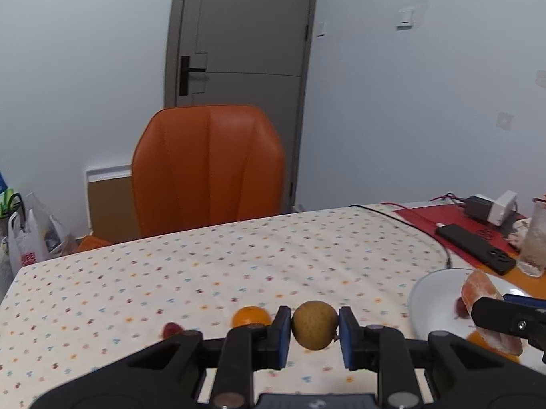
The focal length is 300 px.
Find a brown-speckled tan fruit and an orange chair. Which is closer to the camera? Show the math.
Brown-speckled tan fruit: pixel (315, 325), depth ≈ 13.3 cm
Orange chair: pixel (208, 168), depth ≈ 90.1 cm
Compare the depths: 13.3 < 90.1
Answer: brown-speckled tan fruit
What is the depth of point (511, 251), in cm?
52.9
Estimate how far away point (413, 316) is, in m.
0.28
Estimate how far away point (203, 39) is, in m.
1.31
